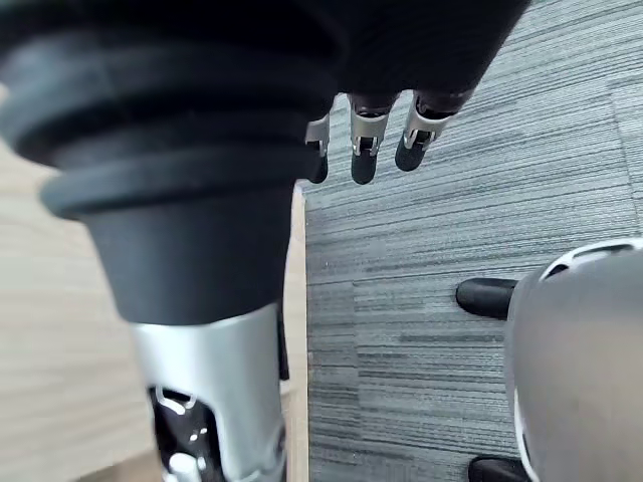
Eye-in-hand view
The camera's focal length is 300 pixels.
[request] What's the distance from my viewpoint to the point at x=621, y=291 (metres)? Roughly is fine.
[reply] 0.16
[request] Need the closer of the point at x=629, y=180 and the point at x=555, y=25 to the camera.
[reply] point at x=629, y=180
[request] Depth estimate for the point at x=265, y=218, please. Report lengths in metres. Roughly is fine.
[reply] 0.05
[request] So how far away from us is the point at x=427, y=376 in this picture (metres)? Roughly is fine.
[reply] 0.57
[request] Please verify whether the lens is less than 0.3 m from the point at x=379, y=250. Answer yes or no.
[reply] No
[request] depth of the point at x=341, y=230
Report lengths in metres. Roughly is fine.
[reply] 0.70
